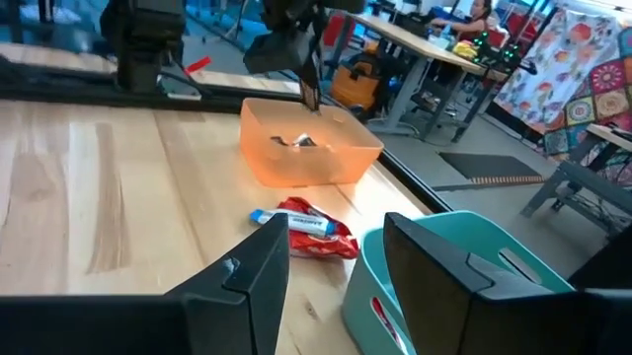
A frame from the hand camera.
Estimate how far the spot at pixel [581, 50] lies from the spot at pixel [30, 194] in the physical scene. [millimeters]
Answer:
4651
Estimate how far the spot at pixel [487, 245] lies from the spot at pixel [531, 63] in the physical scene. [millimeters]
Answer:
4378
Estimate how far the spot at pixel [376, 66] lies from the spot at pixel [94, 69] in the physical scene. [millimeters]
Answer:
2896
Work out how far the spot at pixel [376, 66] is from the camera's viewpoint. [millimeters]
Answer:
3084
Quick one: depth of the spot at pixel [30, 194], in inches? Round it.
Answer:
11
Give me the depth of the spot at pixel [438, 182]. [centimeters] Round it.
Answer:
257
